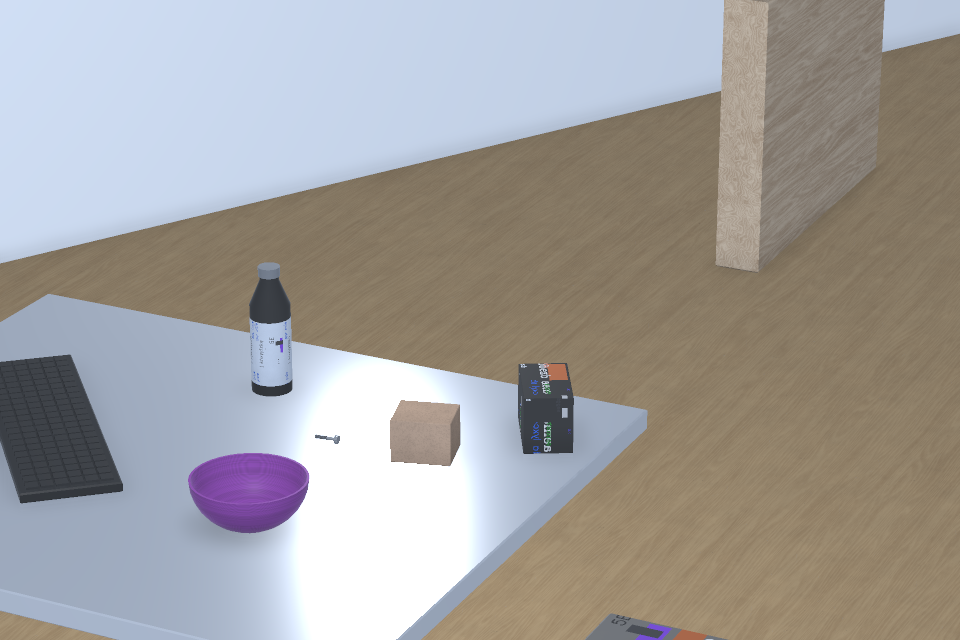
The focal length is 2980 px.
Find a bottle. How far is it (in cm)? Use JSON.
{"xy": [270, 334], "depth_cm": 401.3}
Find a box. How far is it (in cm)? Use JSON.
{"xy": [425, 433], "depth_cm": 382.7}
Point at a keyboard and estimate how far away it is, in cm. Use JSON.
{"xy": [52, 432], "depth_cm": 390.1}
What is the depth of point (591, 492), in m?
5.37
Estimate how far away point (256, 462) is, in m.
3.74
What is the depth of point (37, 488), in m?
3.74
